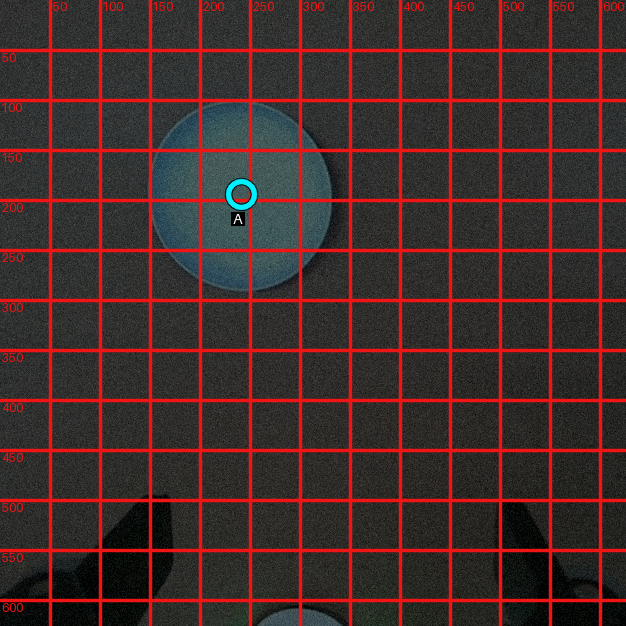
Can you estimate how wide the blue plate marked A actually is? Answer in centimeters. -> 20.1 centimeters.
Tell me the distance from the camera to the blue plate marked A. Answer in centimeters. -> 59.7 centimeters.
